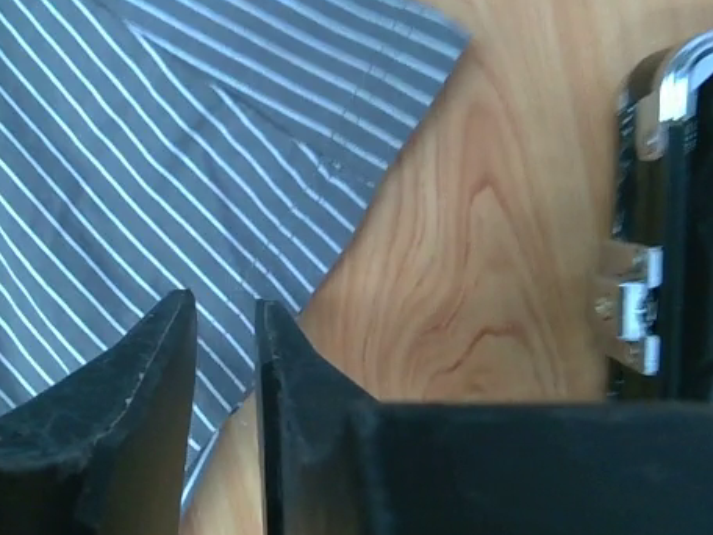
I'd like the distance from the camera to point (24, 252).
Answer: 18 cm.
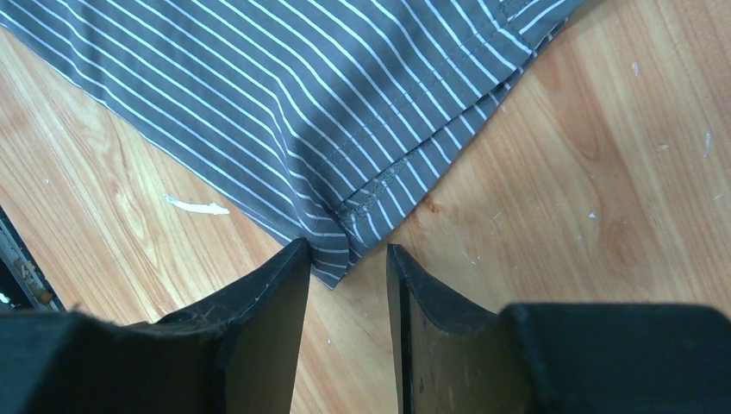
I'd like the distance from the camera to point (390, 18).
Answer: 13 cm.
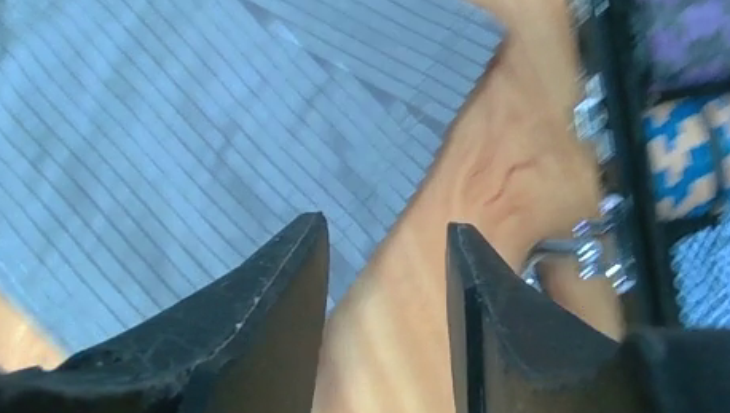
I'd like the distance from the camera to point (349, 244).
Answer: 27 cm.
